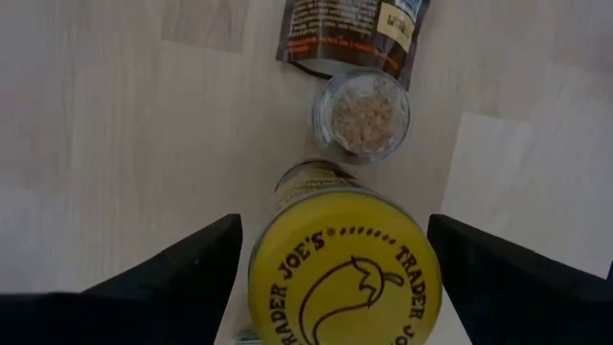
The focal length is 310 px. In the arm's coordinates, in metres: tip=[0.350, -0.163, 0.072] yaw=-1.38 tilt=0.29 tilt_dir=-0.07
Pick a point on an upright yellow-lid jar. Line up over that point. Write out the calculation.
Upright yellow-lid jar: pixel (337, 264)
Spot straight below the gripper: (337, 229)
Error right in the image ~ -0.006 m
Error up in the image ~ 0.001 m
Image right, in the arm's axes = (cos(yaw), sin(yaw)) = (cos(-1.38), sin(-1.38)) = (0.190, -0.982)
Image up, in the arm's axes = (-sin(yaw), cos(yaw)) = (0.982, 0.190)
Move = error right * image right + error up * image up = -0.006 * (0.190, -0.982) + 0.001 * (0.982, 0.190) = (0.000, 0.006) m
Goal = tip + move = (0.350, -0.163) + (0.000, 0.006) = (0.350, -0.157) m
Length of the move = sqrt(0.000**2 + 0.006**2) = 0.006 m
Already lined up (within 0.02 m)? 0.006 < 0.02, so yes
